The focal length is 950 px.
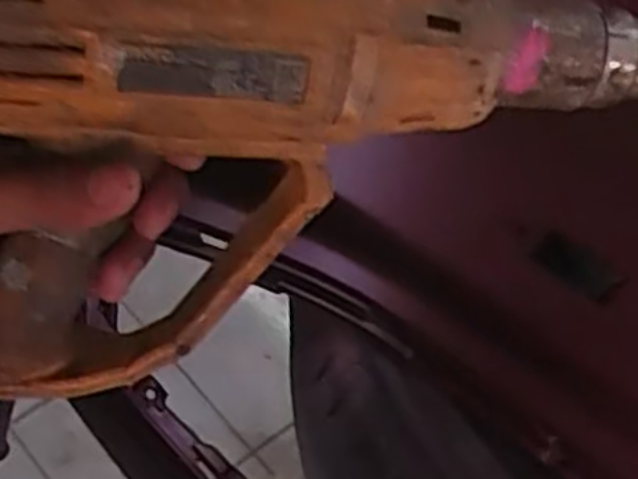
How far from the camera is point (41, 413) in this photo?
167.1 cm

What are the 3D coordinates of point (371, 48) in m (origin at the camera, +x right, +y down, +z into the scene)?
(0.015, -0.055, 0.277)

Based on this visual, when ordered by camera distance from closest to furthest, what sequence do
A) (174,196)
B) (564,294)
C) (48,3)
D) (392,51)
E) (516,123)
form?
(48,3) < (392,51) < (174,196) < (564,294) < (516,123)

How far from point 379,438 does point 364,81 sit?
1.047ft

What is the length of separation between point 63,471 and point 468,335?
134.7 cm

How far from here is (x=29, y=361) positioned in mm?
346

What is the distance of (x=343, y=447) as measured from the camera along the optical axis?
1.936 ft

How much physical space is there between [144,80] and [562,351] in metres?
0.313

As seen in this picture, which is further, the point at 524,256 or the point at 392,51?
the point at 524,256

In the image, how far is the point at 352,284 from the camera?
55.7 cm

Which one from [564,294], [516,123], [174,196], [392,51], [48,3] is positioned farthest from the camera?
[516,123]

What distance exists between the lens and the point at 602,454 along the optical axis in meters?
0.489

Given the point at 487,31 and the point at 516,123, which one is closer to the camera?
the point at 487,31

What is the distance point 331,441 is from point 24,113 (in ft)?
1.243

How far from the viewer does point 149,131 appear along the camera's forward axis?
0.952 feet

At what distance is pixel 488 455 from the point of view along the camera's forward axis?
51.2cm

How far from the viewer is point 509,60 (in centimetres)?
29.9

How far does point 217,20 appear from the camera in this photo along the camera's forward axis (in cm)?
26.3

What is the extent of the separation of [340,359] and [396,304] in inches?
2.60

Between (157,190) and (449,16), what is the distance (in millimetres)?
109

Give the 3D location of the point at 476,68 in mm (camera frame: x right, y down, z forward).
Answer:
(48, -52, 293)

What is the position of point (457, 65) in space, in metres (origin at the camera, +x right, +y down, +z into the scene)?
(0.042, -0.053, 0.291)

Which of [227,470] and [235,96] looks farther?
[227,470]
